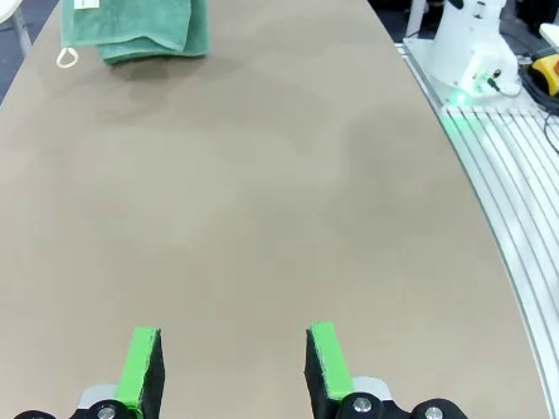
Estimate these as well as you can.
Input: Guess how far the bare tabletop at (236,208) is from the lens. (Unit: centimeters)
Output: 45.8
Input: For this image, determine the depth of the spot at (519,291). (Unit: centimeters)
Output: 57.3
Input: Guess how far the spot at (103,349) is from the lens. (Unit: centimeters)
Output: 35.3
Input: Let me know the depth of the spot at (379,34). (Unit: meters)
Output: 0.706
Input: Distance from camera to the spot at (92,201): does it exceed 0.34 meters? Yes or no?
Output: Yes.
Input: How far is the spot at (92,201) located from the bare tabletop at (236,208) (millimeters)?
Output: 153
